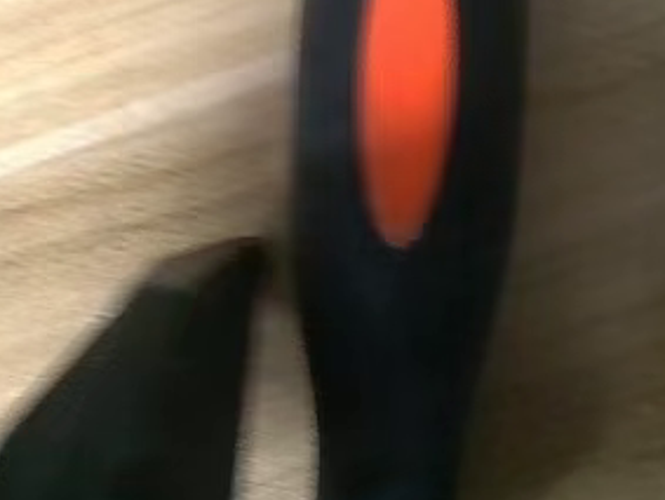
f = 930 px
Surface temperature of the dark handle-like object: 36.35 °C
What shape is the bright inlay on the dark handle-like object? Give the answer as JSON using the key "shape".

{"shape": "elongated oval"}

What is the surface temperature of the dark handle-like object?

36.35 °C

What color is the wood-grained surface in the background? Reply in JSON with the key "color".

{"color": "light brown"}

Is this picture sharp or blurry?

Blurry

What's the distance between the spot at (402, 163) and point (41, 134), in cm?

5.0

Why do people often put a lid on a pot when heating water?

A lid traps heat and steam, so the water boils faster.

